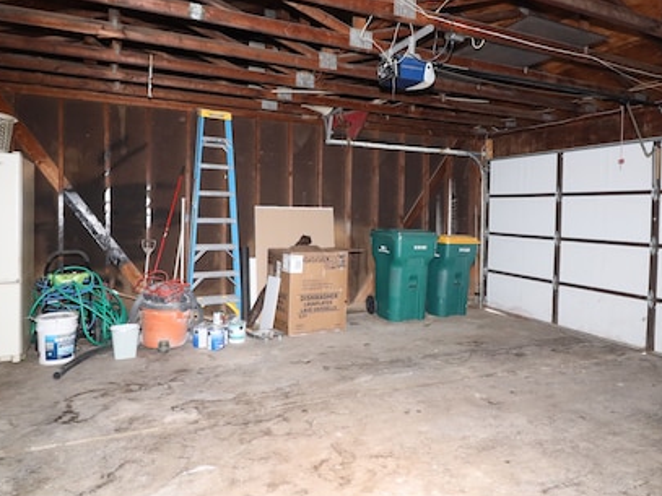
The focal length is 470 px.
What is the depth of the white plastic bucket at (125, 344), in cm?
363.1
